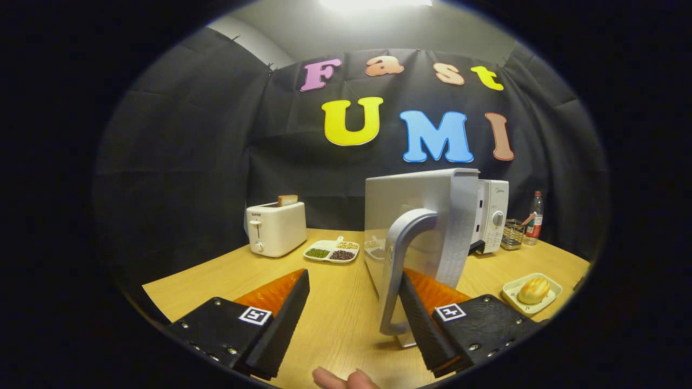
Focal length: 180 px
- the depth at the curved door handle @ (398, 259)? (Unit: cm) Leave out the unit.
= 12.0
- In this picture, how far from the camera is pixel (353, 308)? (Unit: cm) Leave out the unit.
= 25.5
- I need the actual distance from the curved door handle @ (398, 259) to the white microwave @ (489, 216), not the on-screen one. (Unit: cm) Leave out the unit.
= 42.5
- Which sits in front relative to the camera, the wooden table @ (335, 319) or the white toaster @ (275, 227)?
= wooden table
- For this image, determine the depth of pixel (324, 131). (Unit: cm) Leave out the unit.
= 81.2
